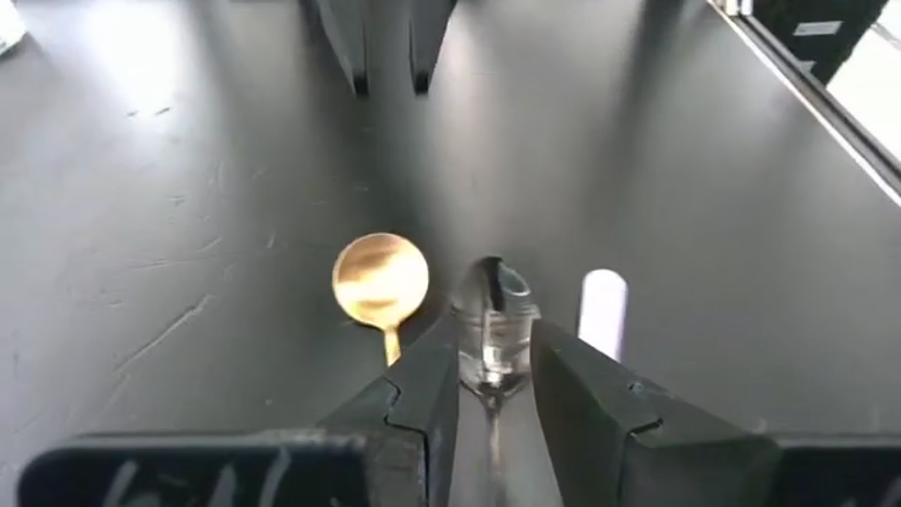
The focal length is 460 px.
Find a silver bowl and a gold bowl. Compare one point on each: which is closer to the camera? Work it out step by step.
Silver bowl: pixel (492, 299), depth ≈ 16.2 cm
Gold bowl: pixel (380, 276), depth ≈ 19.3 cm
Comparison: 16.2 < 19.3
Answer: silver bowl
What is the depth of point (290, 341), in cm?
18.6
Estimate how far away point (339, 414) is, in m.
0.064
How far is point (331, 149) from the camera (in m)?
0.261
